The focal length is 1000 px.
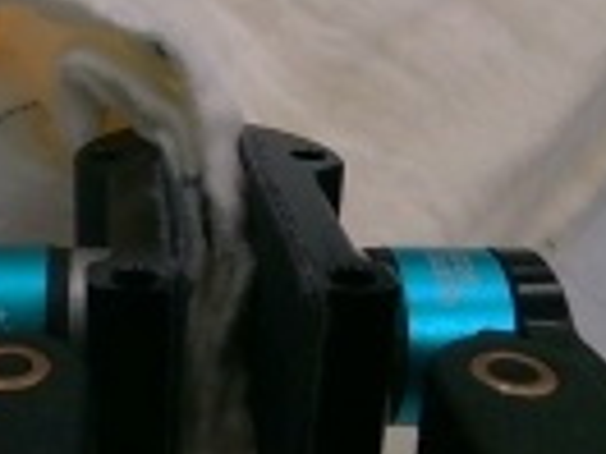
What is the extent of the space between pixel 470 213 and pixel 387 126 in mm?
17

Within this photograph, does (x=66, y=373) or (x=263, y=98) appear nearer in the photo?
(x=66, y=373)

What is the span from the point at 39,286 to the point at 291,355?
0.071ft

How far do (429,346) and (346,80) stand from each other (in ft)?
0.239

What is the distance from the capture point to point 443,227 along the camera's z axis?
0.440 ft

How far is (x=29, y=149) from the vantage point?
0.129 metres

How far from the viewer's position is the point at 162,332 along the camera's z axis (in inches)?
3.09

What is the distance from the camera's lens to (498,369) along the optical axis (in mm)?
77

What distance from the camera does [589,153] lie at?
0.599 feet

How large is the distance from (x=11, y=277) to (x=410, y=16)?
4.08 inches

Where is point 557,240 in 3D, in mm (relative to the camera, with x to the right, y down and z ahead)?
(40, 2, 172)

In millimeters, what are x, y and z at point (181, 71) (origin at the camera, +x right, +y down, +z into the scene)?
(-13, -17, 106)

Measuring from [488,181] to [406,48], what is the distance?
28 mm

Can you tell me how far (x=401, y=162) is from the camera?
0.140 m

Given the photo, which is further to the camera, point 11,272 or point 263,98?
point 263,98

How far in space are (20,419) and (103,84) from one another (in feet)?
0.181

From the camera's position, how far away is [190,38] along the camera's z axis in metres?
0.107

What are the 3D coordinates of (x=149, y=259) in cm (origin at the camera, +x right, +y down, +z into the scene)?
(-1.3, 0.3, 8.1)

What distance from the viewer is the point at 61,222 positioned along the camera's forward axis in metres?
0.129

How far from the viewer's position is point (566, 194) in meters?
0.177
